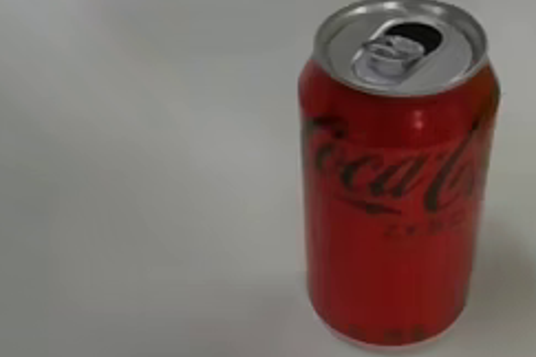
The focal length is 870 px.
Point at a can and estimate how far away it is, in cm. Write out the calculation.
Pixel: (398, 172)
Edges: (303, 171), (486, 171)
Size in pixels = 486 - 303 = 183 px
Actual size ≈ 6.1 cm
Distance from the camera = focal length × actual size / size in pixels = 870 × 6.1 / 183 = 29.0 cm
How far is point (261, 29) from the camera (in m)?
0.513
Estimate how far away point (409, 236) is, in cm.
29.3
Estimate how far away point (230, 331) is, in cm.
35.6
